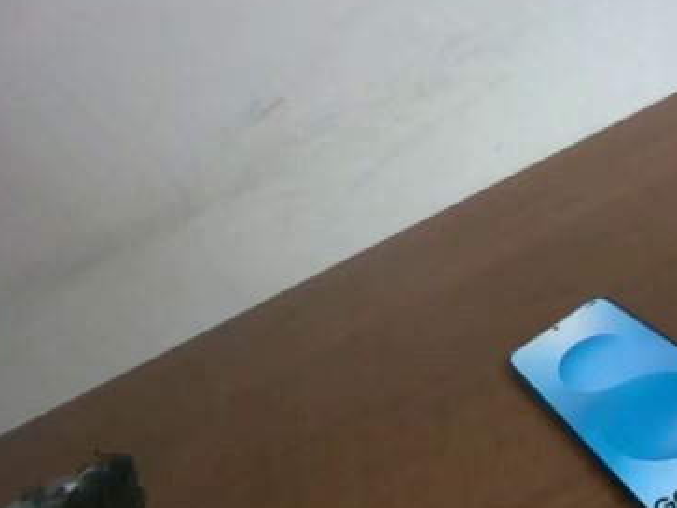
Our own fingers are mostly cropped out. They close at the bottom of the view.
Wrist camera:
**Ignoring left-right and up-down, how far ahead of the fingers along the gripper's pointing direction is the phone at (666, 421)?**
16.1 centimetres

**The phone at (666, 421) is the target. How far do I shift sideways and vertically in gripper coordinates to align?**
11.4 centimetres right; 11.4 centimetres down

